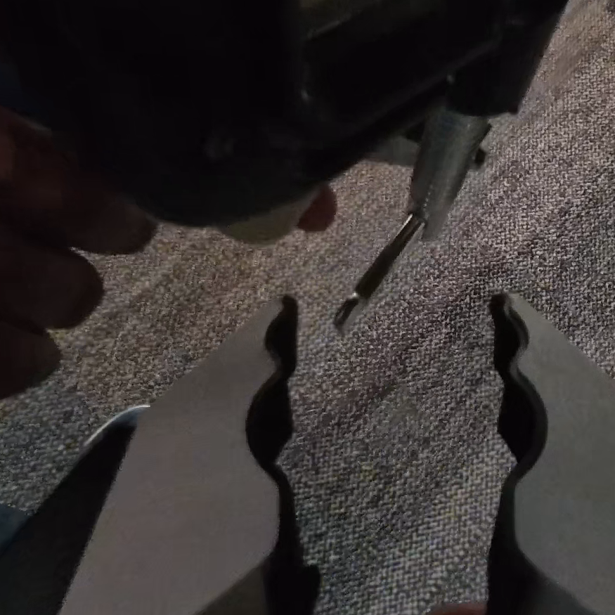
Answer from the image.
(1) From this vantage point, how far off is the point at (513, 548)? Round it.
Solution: about 7 cm
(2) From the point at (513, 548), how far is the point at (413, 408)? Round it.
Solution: about 63 cm
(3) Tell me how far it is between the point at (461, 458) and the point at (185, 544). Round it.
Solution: about 63 cm
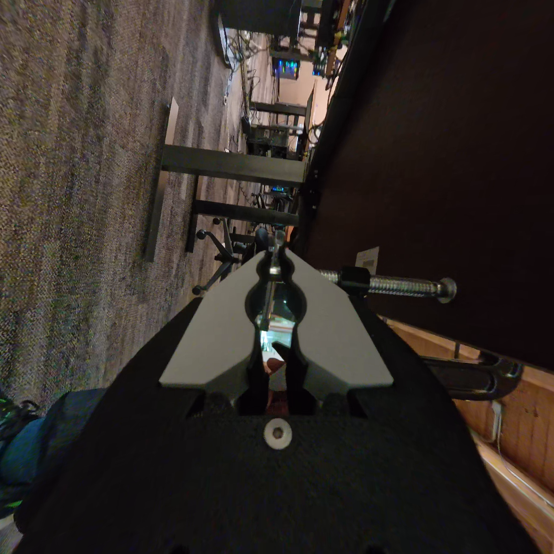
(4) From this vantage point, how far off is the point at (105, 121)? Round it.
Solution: about 69 cm
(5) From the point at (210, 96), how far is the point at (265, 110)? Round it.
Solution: about 162 cm
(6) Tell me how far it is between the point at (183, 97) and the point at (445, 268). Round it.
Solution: about 143 cm
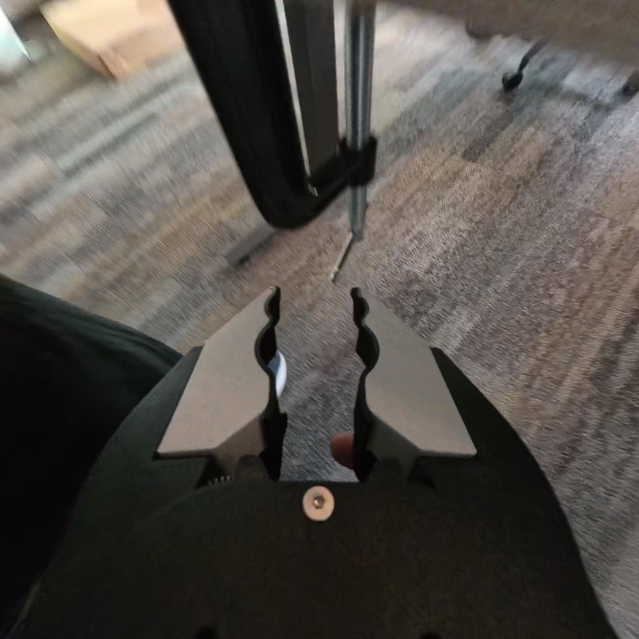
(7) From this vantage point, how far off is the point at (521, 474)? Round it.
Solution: about 6 cm
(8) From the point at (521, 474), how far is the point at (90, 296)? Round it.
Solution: about 120 cm
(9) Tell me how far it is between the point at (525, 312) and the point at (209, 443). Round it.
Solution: about 87 cm
